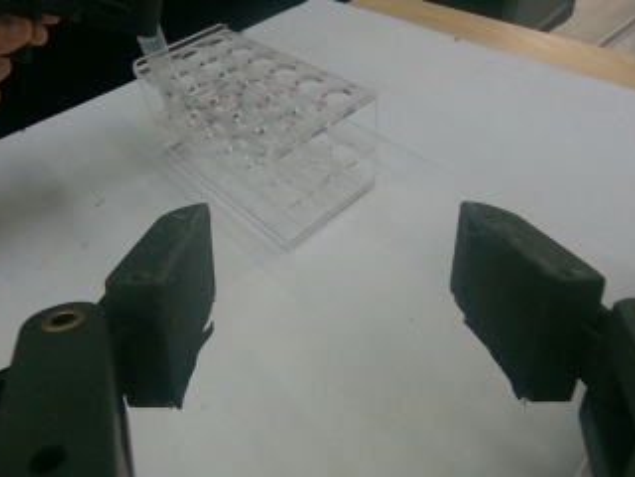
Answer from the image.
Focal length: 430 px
The distance between the lens and the spot at (415, 159) is 31 cm.
The distance separating the spot at (415, 159) and the spot at (368, 30) is roughly 22 cm.
The range from the camera to the spot at (505, 307) is 9 cm.
Measured in 3D, the distance from the spot at (435, 84) to the spot at (592, 140) is 13 cm.
Looking at the spot at (435, 84) and the spot at (405, 336), the one further back is the spot at (435, 84).
